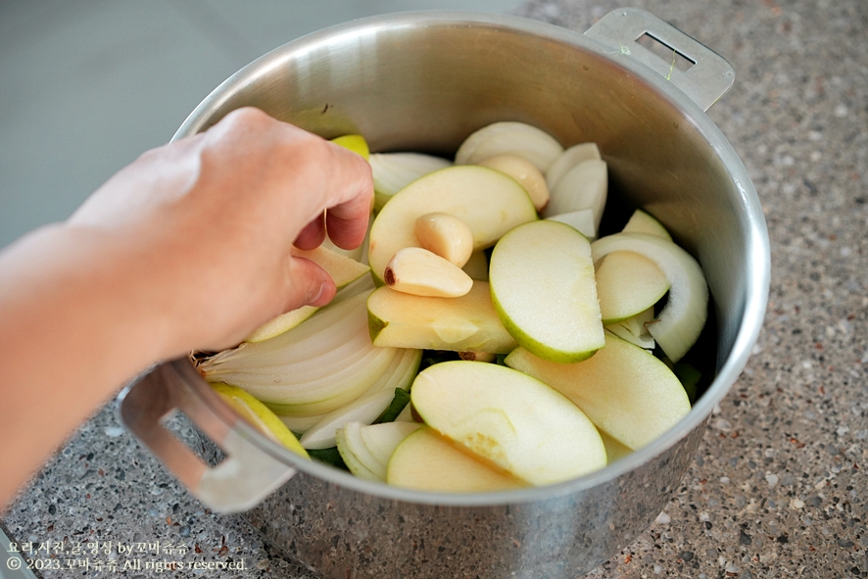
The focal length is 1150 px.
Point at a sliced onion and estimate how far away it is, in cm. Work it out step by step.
Position in the image: (681, 289)
Edges: (634, 233), (698, 338)
Size in the image = sqrt((698 - 634)**2 + (338 - 233)**2) = 123 px
Actual size ~ 4.6 cm
Distance = focal length * actual size / size in the image = 1150 * 4.6 / 123 = 43.0 cm
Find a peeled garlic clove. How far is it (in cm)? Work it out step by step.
Position in the image: (425, 274)
Edges: (386, 265), (472, 285)
Size in the image = sqrt((472 - 386)**2 + (285 - 265)**2) = 88 px
Actual size ~ 3.1 cm
Distance = focal length * actual size / size in the image = 1150 * 3.1 / 88 = 40.5 cm
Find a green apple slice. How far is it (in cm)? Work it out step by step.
Position in the image: (507, 421)
Edges: (415, 380), (603, 462)
Size in the image = sqrt((603 - 415)**2 + (462 - 380)**2) = 205 px
Actual size ~ 6.8 cm
Distance = focal length * actual size / size in the image = 1150 * 6.8 / 205 = 38.1 cm
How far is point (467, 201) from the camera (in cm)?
44.8
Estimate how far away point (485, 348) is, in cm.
41.5
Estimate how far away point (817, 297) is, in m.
0.491
